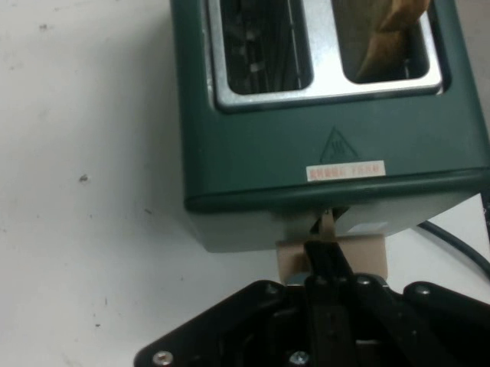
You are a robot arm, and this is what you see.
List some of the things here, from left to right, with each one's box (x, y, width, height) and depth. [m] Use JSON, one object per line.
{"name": "green toaster", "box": [172, 0, 318, 252], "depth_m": 0.184}
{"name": "bread slice", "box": [333, 0, 97, 83], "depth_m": 0.208}

